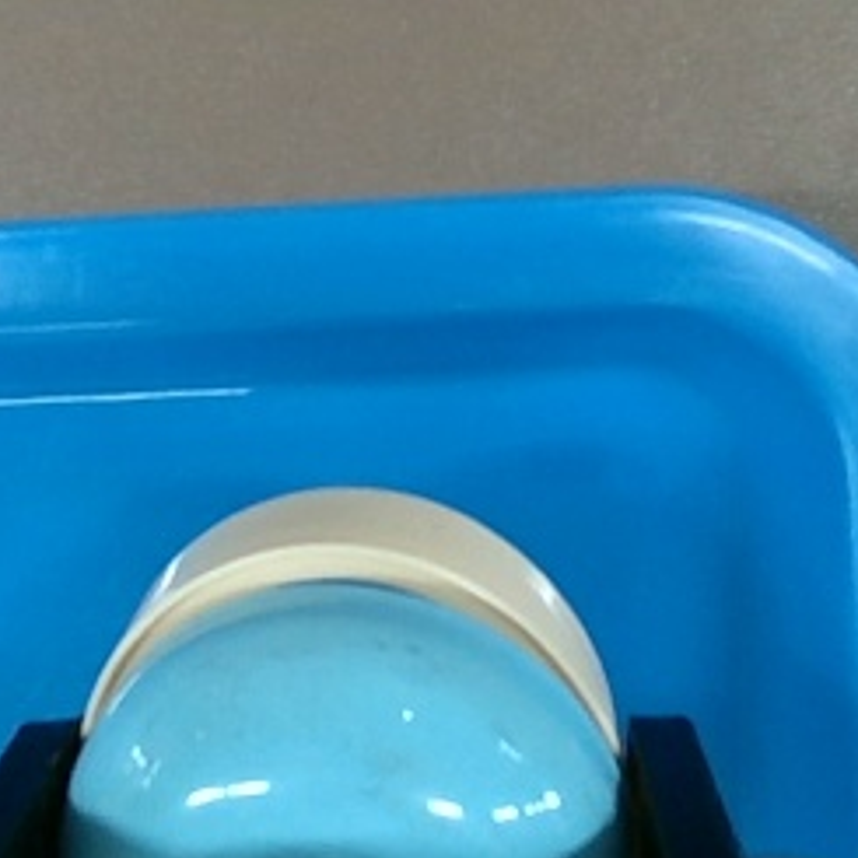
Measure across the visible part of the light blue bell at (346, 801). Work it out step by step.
Actual size ≈ 5.4 cm
Edge pixels: (68, 801), (625, 801)
Size in the image = 625 − 68 = 557 px
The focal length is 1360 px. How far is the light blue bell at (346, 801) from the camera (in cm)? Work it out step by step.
Distance = focal length × actual size / size in the image = 1360 × 5.4 / 557 = 13.2 cm
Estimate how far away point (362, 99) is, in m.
0.192
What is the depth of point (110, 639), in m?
0.197
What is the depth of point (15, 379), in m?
0.190
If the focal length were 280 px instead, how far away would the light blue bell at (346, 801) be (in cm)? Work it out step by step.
Distance = focal length × actual size / size in the image = 280 × 5.4 / 557 = 2.7 cm
